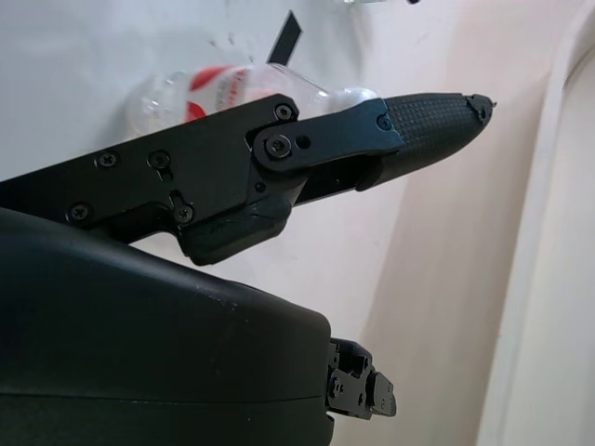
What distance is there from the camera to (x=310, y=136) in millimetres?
72

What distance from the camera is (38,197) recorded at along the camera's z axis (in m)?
0.058
